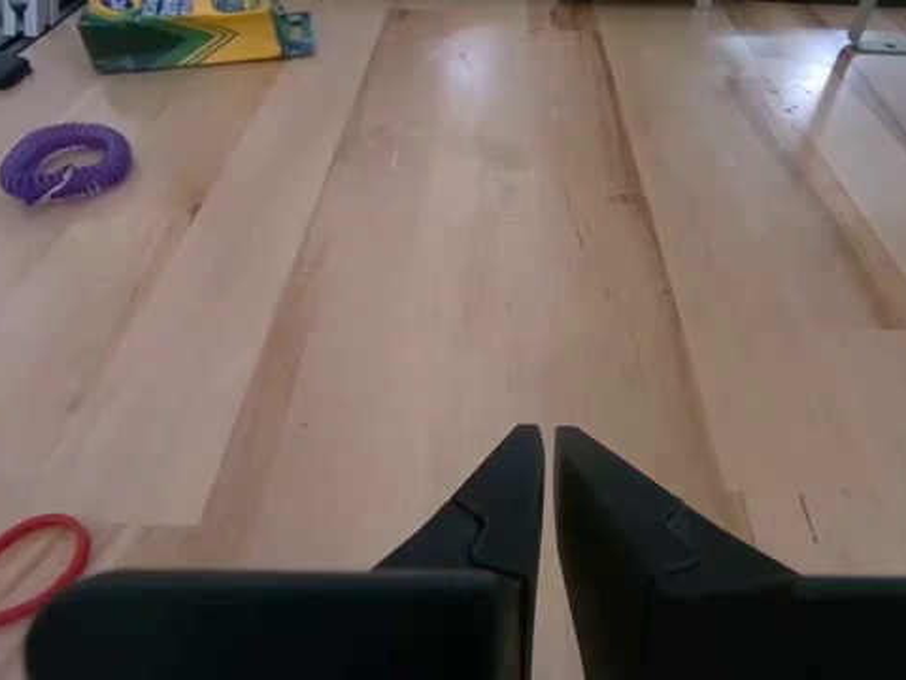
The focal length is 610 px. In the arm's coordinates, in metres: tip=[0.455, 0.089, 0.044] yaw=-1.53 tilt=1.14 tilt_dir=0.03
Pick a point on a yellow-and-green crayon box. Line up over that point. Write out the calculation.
Yellow-and-green crayon box: at (140, 34)
Spot straight below the gripper: (536, 581)
Gap right in the picture ≈ -0.200 m
Gap up in the picture ≈ 0.279 m
Picture right, in the arm's axes = (cos(yaw), sin(yaw)) = (cos(-1.53), sin(-1.53)) = (0.041, -0.999)
Picture up, in the arm's axes = (-sin(yaw), cos(yaw)) = (0.999, 0.041)
Move = gap right × picture right + gap up × picture up = -0.200 × (0.041, -0.999) + 0.279 × (0.999, 0.041) = (0.271, 0.211) m
Goal = tip + move = (0.455, 0.089) + (0.271, 0.211) = (0.726, 0.300) m
Length of the move = √(0.271² + 0.211²) = 0.343 m
Lined up before moving (within 0.02 m)? 0.343 ≥ 0.02, so no
